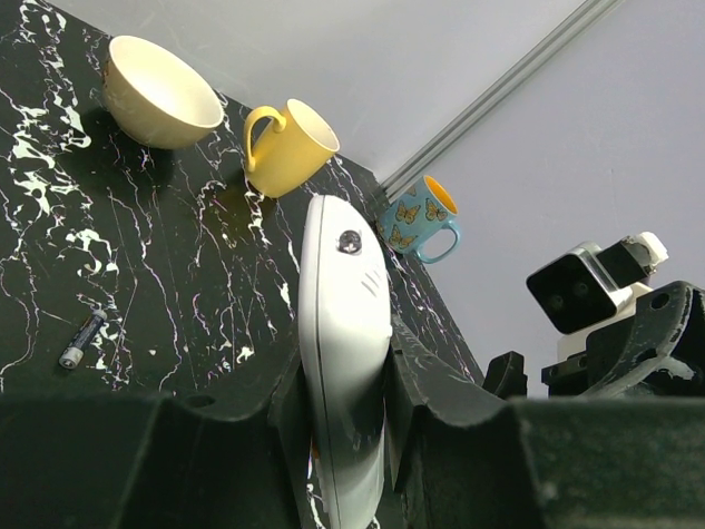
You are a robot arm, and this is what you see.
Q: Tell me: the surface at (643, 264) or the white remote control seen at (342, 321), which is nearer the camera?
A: The white remote control seen at (342, 321).
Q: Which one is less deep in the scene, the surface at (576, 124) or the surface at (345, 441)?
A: The surface at (345, 441).
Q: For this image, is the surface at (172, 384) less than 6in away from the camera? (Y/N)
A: N.
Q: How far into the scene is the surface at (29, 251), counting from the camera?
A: Approx. 11.3in.
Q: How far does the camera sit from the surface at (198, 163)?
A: Approx. 19.1in.
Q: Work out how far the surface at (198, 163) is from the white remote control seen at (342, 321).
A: Approx. 17.9in.
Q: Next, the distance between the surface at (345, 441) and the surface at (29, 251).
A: Approx. 11.5in.
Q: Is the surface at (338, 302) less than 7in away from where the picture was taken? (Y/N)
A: Y.
